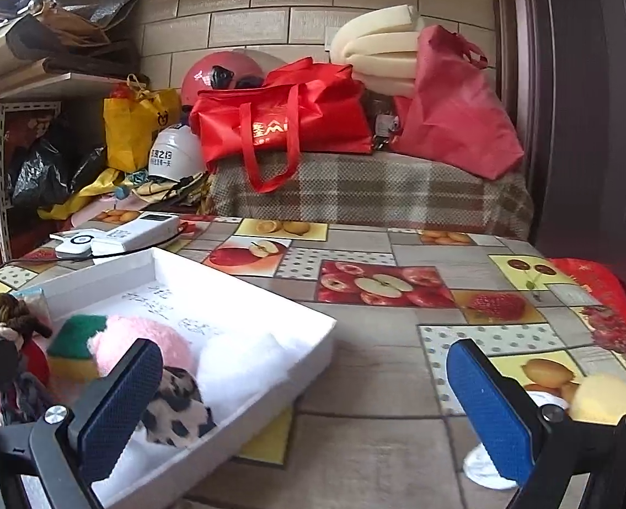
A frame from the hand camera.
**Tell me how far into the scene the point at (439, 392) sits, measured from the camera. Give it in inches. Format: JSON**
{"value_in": 9.2}

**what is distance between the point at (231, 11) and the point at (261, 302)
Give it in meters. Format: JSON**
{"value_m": 1.065}

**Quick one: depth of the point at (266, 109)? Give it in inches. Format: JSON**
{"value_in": 27.2}

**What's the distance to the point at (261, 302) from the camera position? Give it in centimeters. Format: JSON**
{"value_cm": 28.2}

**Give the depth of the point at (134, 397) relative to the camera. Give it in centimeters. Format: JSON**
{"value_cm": 8.6}

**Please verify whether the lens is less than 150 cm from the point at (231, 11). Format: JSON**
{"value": true}

